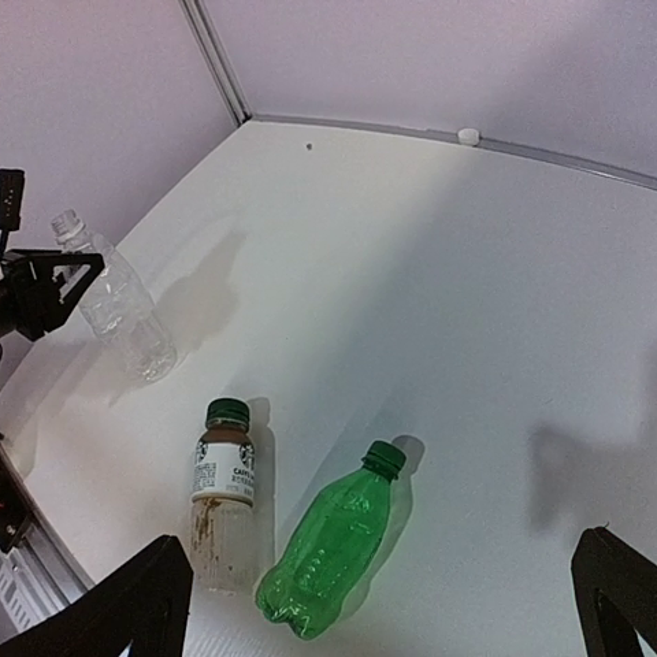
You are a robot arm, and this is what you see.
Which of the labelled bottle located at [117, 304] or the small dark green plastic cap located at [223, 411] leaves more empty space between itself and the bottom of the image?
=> The labelled bottle.
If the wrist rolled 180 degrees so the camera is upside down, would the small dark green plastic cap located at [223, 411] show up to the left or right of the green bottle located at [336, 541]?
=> Right.
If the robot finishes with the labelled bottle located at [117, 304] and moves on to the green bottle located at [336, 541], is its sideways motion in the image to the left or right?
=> Right.
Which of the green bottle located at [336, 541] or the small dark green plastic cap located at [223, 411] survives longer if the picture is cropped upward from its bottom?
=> The small dark green plastic cap.
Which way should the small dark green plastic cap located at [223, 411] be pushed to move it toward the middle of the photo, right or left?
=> Right.
